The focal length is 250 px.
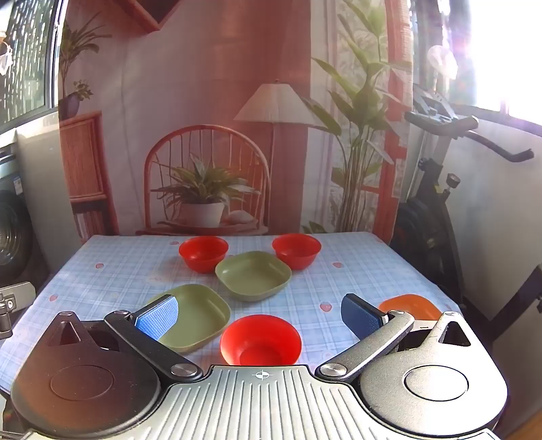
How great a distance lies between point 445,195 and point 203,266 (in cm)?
84.9

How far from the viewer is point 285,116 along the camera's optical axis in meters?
0.707

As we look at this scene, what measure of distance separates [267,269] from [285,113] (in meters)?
0.469

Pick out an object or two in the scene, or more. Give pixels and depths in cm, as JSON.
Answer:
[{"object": "exercise bike", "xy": [437, 203], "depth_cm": 76.8}, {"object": "orange dish", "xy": [410, 305], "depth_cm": 44.4}, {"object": "green square dish", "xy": [253, 276], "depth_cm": 56.7}, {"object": "blue checked cloth", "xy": [119, 271], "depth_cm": 57.1}]

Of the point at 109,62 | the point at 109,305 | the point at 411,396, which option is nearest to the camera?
the point at 411,396

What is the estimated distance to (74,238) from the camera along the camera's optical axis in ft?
4.007

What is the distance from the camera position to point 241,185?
803 millimetres

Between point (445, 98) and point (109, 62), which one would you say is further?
point (445, 98)

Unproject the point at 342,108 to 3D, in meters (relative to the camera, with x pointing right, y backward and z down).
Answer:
(0.263, -0.703, -0.406)

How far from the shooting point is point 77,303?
1.472 feet

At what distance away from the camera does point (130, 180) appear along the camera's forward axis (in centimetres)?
75.5

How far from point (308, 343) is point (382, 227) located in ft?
2.200

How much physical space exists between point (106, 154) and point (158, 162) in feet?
0.636

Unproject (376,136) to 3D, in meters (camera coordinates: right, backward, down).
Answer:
(0.400, -0.751, -0.338)

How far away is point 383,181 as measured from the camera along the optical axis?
2.703 feet

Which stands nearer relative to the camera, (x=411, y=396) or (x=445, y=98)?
(x=411, y=396)

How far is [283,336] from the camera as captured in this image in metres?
0.378

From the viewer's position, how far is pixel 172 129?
27.28 inches
